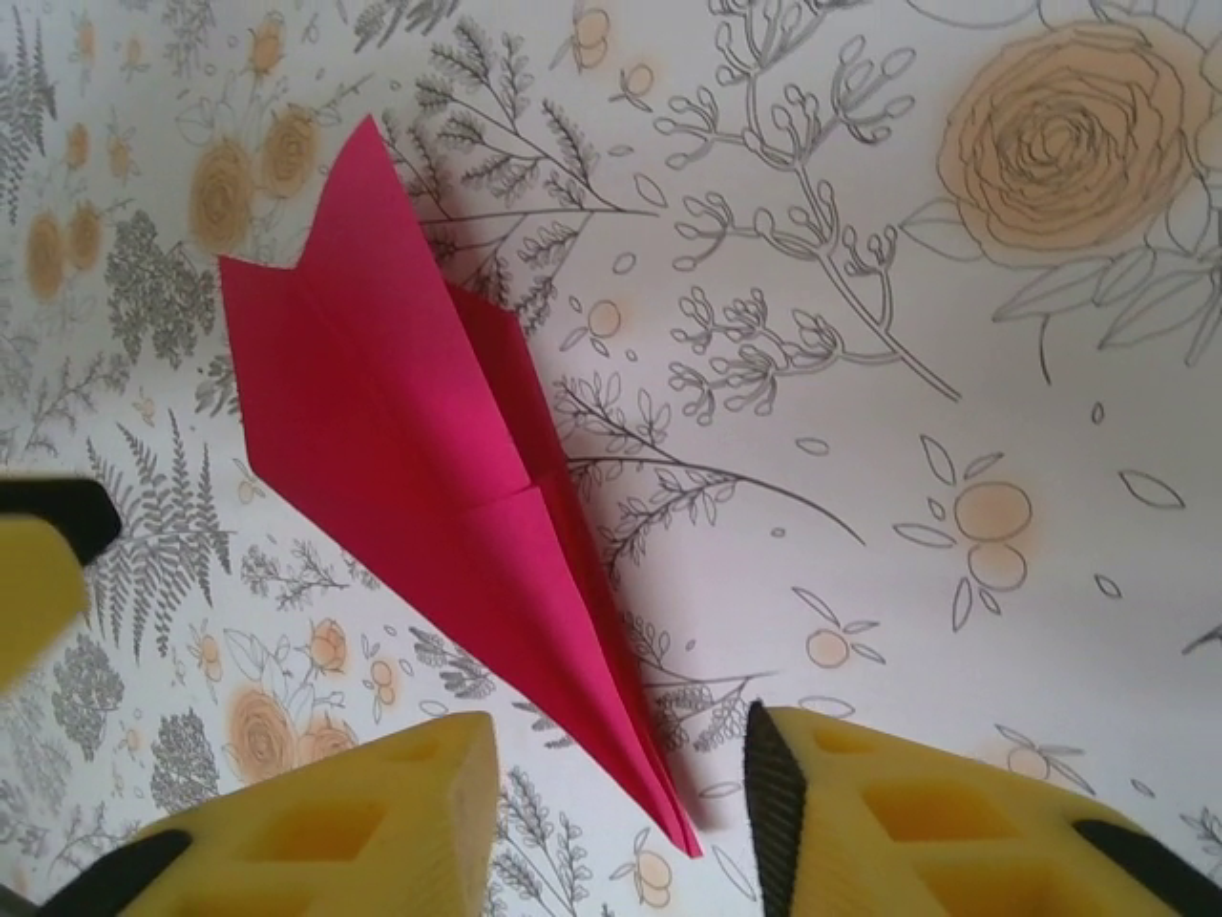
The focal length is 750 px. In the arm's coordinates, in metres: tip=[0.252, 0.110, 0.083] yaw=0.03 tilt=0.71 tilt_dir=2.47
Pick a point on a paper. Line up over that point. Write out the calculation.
Paper: at (396, 415)
Spot straight below the gripper: (815, 623)
Gap right in the image ≈ -0.111 m
Gap up in the image ≈ 0.048 m
Image right, in the arm's axes = (cos(yaw), sin(yaw)) = (cos(0.03), sin(0.03)) = (1.000, 0.030)
Image up, in the arm's axes = (-sin(yaw), cos(yaw)) = (-0.030, 1.000)
Move = gap right × image right + gap up × image up = -0.111 × (1.000, 0.030) + 0.048 × (-0.030, 1.000) = (-0.112, 0.045) m
Target = tip + move = (0.252, 0.110) + (-0.112, 0.045) = (0.140, 0.155) m
Length of the move = √((-0.112)² + 0.045²) = 0.121 m
Lined up before moving (within 0.02 m)? 0.121 ≥ 0.02, so no
